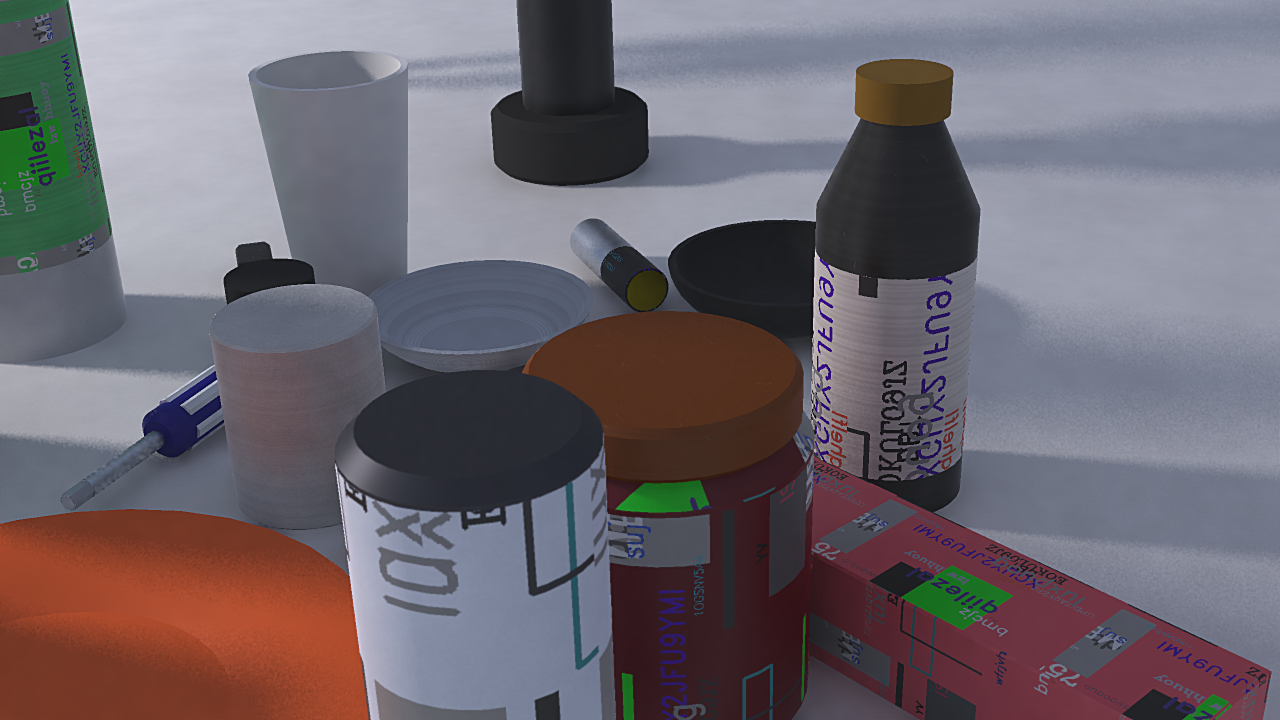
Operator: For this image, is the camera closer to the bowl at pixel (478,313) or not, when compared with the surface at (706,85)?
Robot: Yes
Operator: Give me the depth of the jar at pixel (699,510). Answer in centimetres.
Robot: 36
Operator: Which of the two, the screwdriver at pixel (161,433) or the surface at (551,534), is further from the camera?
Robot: screwdriver at pixel (161,433)
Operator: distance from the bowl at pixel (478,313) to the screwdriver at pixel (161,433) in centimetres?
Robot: 16
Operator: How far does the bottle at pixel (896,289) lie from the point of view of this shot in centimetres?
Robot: 48
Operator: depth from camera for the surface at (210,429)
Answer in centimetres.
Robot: 57
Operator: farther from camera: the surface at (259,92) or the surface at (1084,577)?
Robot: surface at (259,92)
